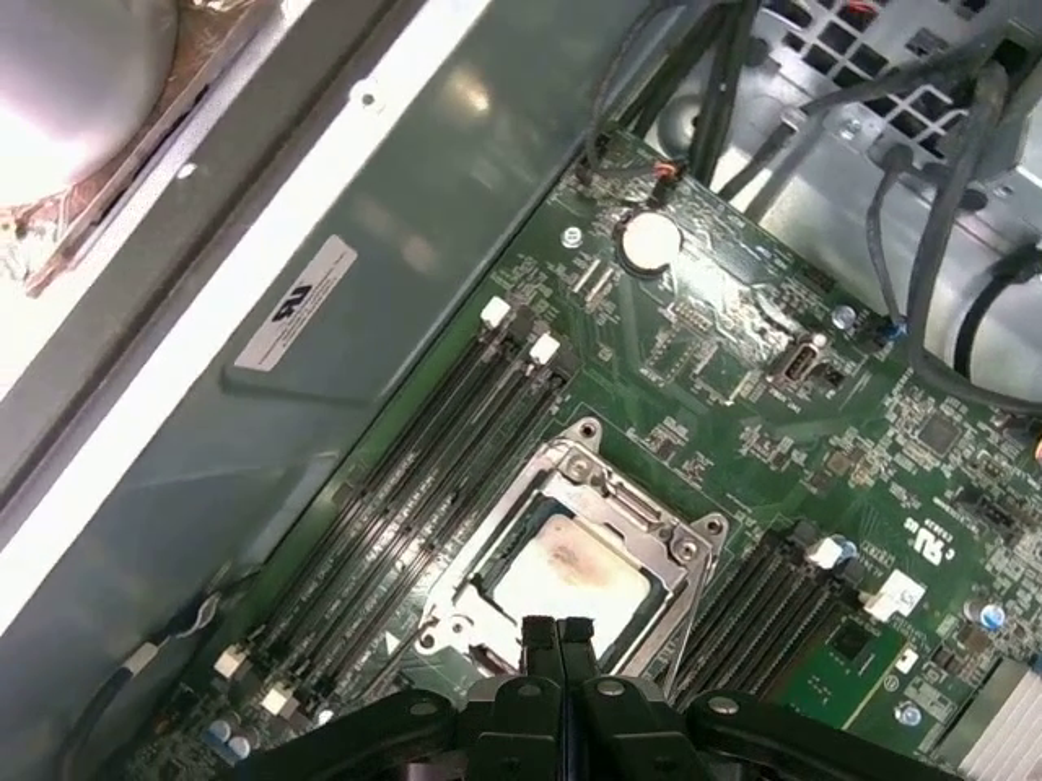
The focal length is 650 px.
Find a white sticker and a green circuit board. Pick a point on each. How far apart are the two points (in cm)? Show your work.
White sticker: pixel (334, 259), depth ≈ 12.4 cm
Green circuit board: pixel (855, 451), depth ≈ 22.6 cm
Gap across the image ≈ 16.1 cm
Depth gap = 22.6 − 12.4 = 10.2 cm
Distance = √(gap across the image² + depth gap²) = √(16.1² + 10.2²) = 19.1 cm
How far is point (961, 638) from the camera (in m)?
0.222
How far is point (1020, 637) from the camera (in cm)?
22.3
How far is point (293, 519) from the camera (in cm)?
23.1
